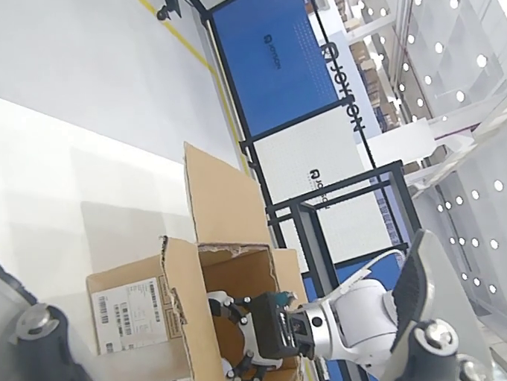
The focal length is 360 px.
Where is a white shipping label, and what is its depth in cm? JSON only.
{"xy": [130, 315], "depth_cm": 41.1}
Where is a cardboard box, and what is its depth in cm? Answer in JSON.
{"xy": [163, 345], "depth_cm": 38.5}
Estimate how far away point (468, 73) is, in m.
5.121
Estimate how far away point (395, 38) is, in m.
5.295
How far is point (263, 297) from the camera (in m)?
0.392
